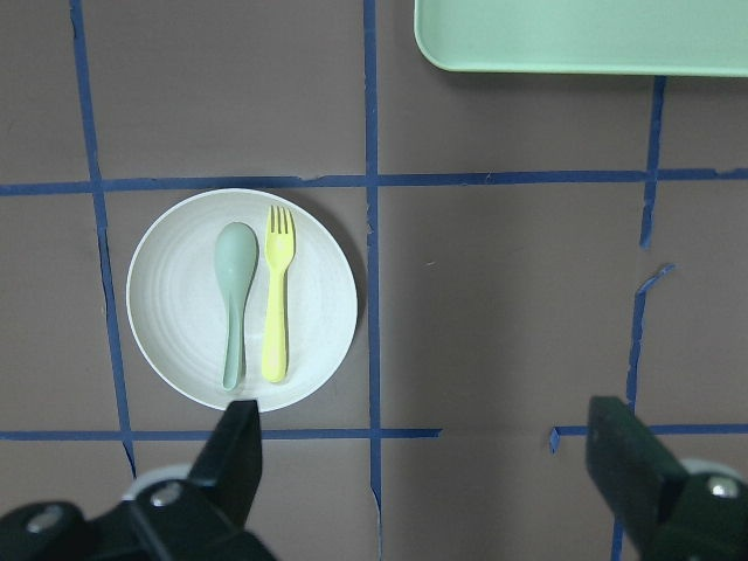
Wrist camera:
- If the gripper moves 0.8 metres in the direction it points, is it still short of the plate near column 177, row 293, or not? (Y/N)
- N
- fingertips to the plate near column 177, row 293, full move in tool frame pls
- left: 20.5 centimetres, down: 4.4 centimetres, forward: 32.7 centimetres
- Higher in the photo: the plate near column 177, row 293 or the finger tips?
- the plate near column 177, row 293
